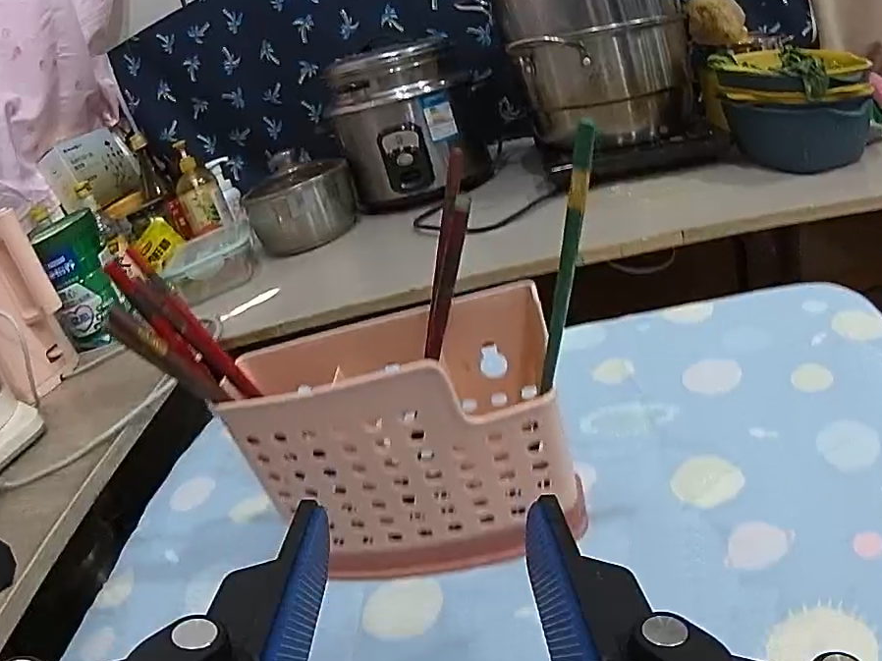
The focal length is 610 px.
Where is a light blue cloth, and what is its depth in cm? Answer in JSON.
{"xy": [792, 485], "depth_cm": 31.8}
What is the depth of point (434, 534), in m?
0.35
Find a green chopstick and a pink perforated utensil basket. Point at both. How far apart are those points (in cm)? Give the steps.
Green chopstick: pixel (578, 188), depth ≈ 24.1 cm
Pink perforated utensil basket: pixel (425, 463), depth ≈ 32.4 cm
Gap across the image ≈ 14.1 cm
Depth gap = 32.4 − 24.1 = 8.3 cm
Straight-line distance = √(gap across the image² + depth gap²) = √(14.1² + 8.3²) = 16.4 cm
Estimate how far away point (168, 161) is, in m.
1.21
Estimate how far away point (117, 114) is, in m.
1.17
